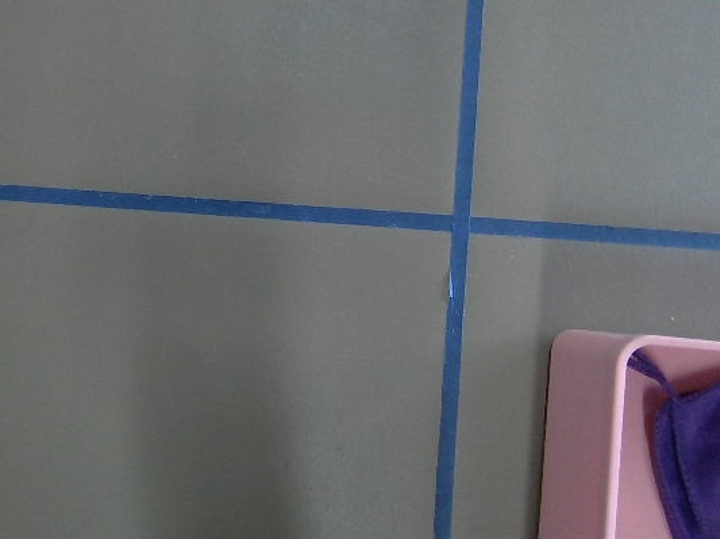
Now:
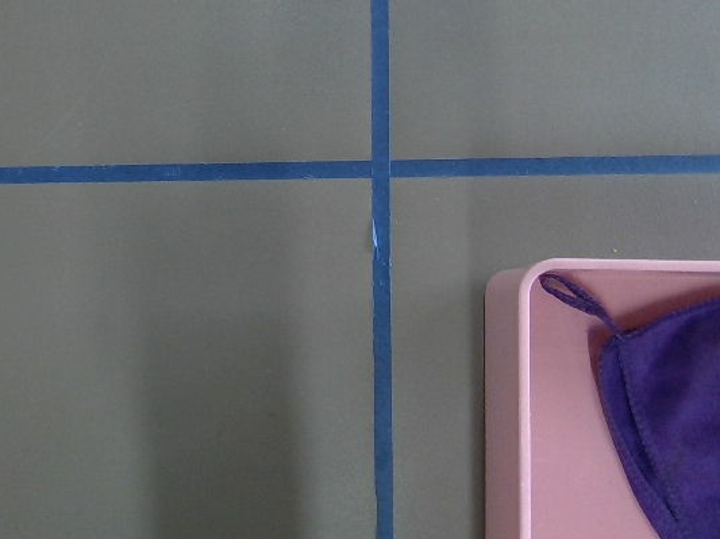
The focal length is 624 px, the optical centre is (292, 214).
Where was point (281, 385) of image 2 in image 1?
[351, 422]
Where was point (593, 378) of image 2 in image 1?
[645, 436]
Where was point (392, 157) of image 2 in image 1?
[472, 213]
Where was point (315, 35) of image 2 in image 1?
[407, 93]
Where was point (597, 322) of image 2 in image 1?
[655, 384]
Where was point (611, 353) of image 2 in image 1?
[666, 414]
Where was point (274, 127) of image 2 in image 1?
[363, 176]
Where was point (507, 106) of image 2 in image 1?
[582, 175]
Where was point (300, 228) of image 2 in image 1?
[380, 274]
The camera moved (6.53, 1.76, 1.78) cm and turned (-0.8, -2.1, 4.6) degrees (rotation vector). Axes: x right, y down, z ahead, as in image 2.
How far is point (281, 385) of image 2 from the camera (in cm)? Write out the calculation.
In image 1: (351, 422)
Lens distortion: small
Corrected for the turn = (351, 422) rotated by (0.8, 2.1, -4.6) degrees = (390, 407)
Parallax in x = 390 - 281 = 109 px
Pixels from centre = 390 - 292 = 98 px
Depth = (focal length * move right - pixels from centre * move ahead) / parallax = (624 * 6.53 - 98 * 1.78) / 109 = (4074.72 - 174.44) / 109 = 3900.28 / 109 = 35.8 cm
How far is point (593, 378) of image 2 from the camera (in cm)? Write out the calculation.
In image 1: (645, 436)
Lens distortion: small
Corrected for the turn = (645, 436) rotated by (0.8, 2.1, -4.6) degrees = (691, 401)
Parallax in x = 691 - 593 = 98 px
Pixels from centre = 691 - 292 = 399 px
Depth = (focal length * move right - pixels from centre * move ahead) / parallax = (624 * 6.53 - 399 * 1.78) / 98 = (4074.72 - 710.22) / 98 = 3364.5 / 98 = 34.3 cm
